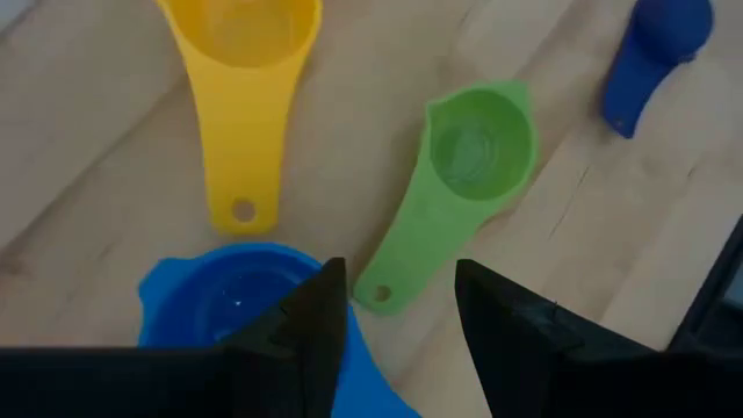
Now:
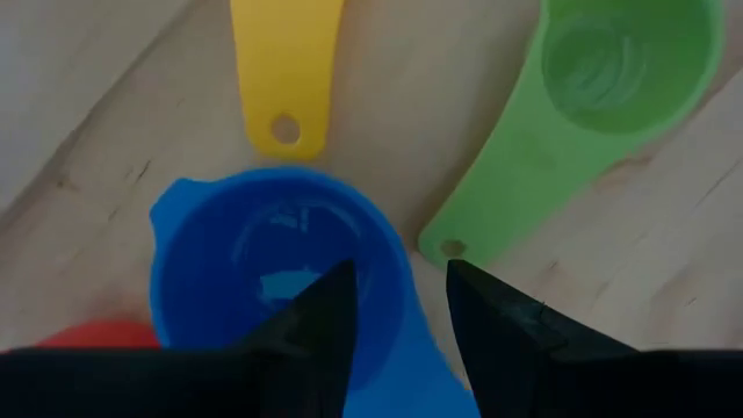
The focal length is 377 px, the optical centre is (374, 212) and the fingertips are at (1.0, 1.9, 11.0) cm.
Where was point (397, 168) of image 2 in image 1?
[332, 234]
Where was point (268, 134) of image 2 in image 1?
[229, 215]
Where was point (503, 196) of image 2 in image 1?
[414, 249]
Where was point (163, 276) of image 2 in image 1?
[150, 337]
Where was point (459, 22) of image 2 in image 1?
[367, 124]
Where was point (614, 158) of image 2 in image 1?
[484, 217]
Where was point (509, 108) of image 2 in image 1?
[411, 186]
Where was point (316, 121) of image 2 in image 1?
[269, 203]
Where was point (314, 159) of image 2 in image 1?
[266, 232]
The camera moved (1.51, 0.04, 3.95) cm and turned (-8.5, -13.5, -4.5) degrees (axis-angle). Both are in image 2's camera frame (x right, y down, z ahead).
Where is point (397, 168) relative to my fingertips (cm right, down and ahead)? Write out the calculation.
In image 1: (332, 234)
Lens distortion: small
Corrected for the turn = (332, 234) rotated by (8.5, 13.5, 4.5) degrees = (422, 178)
Shift in x = 422 - 397 = 25 px
Pixels from centre = 422 - 374 = 48 px
Depth = (focal length * move right - pixels from centre * move ahead) / shift = (377 * 1.51 - 48 * 3.95) / 25 = (569.27 - 189.6) / 25 = 379.67 / 25 = 15.2 cm
Right of the camera = (x - centre x) * depth / focal length = (397 - 374) * 15.2 / 377 = 0.9 cm
Down from the camera = (y - centre y) * depth / focal length = (168 - 212) * 15.2 / 377 = -1.8 cm
Offset = (right, down, depth) - fingertips = (0.9, -1.8, 15.2) - (1.0, 1.9, 11.0) = (-0.1, -3.7, 4.2) cm
Between the fingers? no
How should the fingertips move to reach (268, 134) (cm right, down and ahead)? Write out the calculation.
In image 1: (229, 215)
Lens distortion: small
Corrected for the turn = (229, 215) rotated by (8.5, 13.5, 4.5) degrees = (325, 152)
Shift in x = 325 - 268 = 57 px
Pixels from centre = 325 - 374 = -49 px
Depth = (focal length * move right - pixels from centre * move ahead) / shift = (377 * 1.51 - (-49) * 3.95) / 57 = (569.27 - (-193.55)) / 57 = 762.82 / 57 = 13.4 cm
Right of the camera = (x - centre x) * depth / focal length = (268 - 374) * 13.4 / 377 = -3.8 cm
Down from the camera = (y - centre y) * depth / focal length = (134 - 212) * 13.4 / 377 = -2.8 cm
Offset = (right, down, depth) - fingertips = (-3.8, -2.8, 13.4) - (1.0, 1.9, 11.0) = (-4.8, -4.7, 2.4) cm
Between the fingers? no
